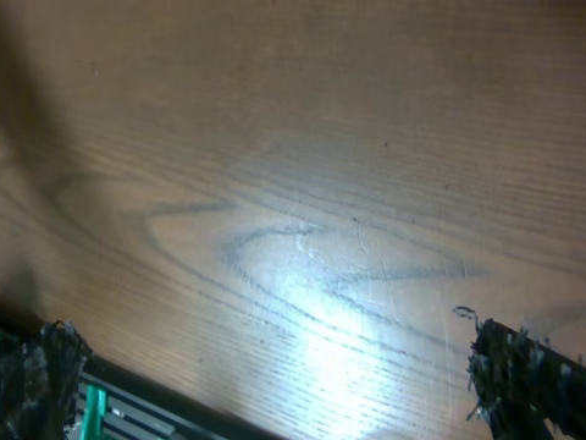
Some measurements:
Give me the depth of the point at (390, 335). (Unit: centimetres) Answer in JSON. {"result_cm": 31.3}
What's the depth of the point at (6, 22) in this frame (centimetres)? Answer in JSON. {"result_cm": 37.2}
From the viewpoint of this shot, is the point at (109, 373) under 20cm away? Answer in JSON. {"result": false}
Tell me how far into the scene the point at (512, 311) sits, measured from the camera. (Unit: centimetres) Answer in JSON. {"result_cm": 28.4}
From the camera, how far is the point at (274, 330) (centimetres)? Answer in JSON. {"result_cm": 34.2}
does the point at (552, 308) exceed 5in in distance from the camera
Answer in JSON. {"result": true}
